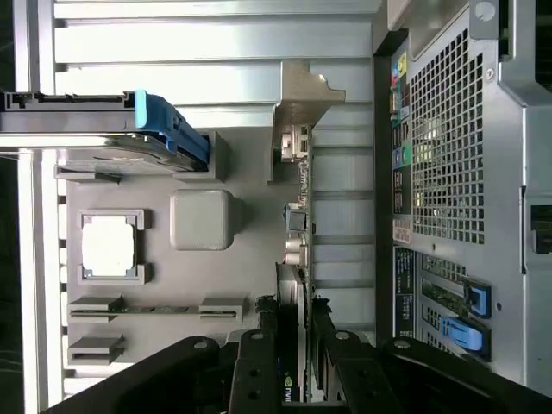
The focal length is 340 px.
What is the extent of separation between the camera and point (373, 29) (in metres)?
0.292

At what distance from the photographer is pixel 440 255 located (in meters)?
0.204

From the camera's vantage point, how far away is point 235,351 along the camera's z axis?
4.06 inches

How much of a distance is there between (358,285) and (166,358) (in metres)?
0.234

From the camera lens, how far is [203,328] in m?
0.296

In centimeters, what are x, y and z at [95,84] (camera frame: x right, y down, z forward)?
(-16.3, -11.6, 30.6)

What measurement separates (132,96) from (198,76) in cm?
16.9

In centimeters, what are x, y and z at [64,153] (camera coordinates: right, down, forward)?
(-10.8, -3.0, 17.2)

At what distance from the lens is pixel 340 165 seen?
0.301 meters

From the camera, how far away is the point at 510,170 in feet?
0.465

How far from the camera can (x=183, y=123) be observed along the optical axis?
0.188m

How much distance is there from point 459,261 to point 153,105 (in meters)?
0.173

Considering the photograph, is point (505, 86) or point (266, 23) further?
point (266, 23)

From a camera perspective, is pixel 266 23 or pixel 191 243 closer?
pixel 191 243

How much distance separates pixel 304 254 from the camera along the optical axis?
0.153 m

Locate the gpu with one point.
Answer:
(298, 207)

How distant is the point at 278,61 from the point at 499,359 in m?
0.269

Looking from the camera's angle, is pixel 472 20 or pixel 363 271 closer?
pixel 472 20
